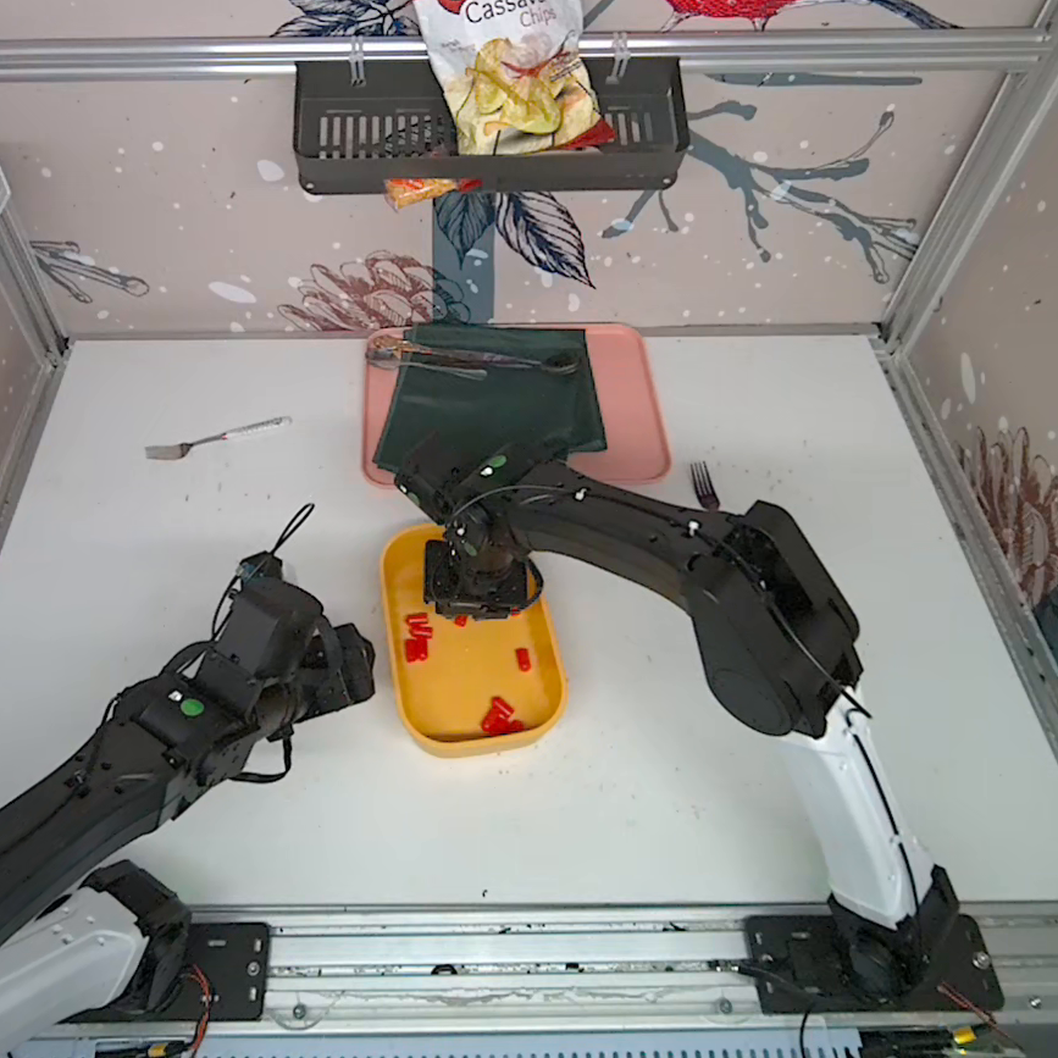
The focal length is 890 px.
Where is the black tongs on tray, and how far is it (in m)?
(386, 347), 1.213 m
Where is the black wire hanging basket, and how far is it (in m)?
(354, 134), 1.081 m
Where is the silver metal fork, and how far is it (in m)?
(178, 450), 1.103 m
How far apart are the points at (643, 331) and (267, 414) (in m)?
0.524
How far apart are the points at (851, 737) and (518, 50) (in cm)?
65.4
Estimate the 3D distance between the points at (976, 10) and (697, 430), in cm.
54.5
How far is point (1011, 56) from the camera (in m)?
0.942
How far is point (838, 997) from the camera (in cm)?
72.9
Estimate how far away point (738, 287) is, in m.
1.241
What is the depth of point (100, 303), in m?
1.234
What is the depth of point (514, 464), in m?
0.735
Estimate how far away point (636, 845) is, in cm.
82.7
